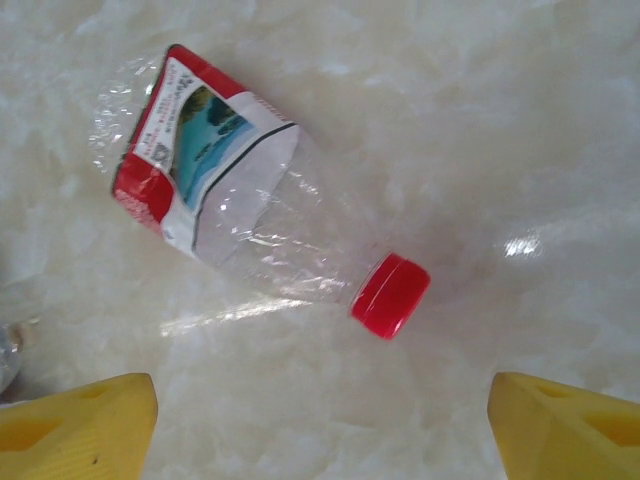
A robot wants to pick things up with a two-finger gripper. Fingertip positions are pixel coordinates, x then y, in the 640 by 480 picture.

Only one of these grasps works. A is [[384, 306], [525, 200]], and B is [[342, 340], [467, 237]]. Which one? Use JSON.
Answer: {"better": "B", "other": "finger_hits_object"}

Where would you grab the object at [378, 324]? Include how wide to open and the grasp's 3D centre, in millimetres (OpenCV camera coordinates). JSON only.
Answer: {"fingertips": [[355, 255], [438, 315]], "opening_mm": 45, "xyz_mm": [33, 18, 173]}

